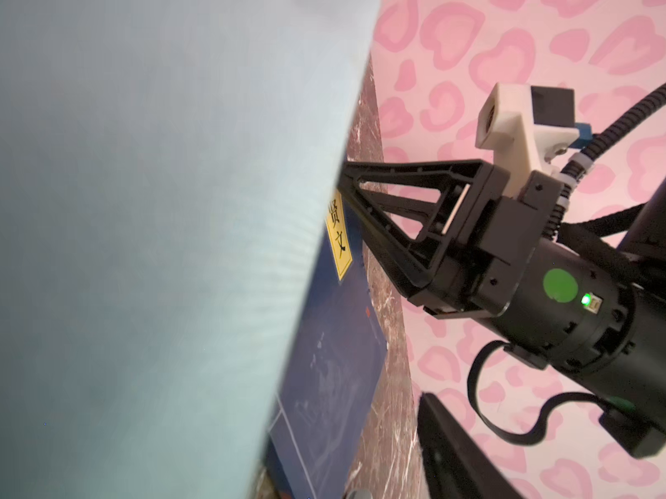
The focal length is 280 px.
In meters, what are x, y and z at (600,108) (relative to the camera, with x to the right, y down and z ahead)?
(0.318, -0.157, 0.330)

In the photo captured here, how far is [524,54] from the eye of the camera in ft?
1.134

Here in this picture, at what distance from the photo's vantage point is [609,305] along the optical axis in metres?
0.129

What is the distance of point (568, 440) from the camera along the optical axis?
405mm

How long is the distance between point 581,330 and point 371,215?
4.41 inches

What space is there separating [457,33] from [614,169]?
251mm

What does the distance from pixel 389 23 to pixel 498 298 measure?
1.372 feet

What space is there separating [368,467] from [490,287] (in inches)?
6.97

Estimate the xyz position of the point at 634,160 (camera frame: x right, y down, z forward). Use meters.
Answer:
(0.356, -0.099, 0.328)

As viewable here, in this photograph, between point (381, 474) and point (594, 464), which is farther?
point (594, 464)

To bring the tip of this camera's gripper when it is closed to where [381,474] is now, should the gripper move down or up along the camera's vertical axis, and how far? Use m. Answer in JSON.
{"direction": "down", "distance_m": 0.133}

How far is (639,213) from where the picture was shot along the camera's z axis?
0.497 ft

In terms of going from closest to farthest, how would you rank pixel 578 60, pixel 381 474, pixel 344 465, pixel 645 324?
pixel 645 324 < pixel 344 465 < pixel 381 474 < pixel 578 60

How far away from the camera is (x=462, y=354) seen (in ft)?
1.437

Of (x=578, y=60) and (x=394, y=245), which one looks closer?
(x=394, y=245)

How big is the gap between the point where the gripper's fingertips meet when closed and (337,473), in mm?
98

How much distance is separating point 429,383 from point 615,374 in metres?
0.371

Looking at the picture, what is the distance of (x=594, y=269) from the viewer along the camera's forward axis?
0.445 feet

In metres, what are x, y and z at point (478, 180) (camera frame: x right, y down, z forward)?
(0.072, -0.032, 0.137)

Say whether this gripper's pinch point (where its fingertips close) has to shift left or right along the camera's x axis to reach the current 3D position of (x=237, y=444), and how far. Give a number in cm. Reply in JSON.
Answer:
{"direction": "left", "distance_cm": 2.6}

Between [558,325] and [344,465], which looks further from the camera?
[344,465]

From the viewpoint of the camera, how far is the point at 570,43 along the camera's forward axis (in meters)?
0.328

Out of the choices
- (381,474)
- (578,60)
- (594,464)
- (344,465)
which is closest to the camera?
(344,465)

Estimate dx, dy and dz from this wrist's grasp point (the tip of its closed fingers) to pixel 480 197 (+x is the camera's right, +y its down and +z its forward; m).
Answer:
(0.072, -0.074, 0.041)

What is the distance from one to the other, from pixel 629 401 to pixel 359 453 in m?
0.156

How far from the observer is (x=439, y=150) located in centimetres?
39.9

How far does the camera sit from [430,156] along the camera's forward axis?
0.405 m
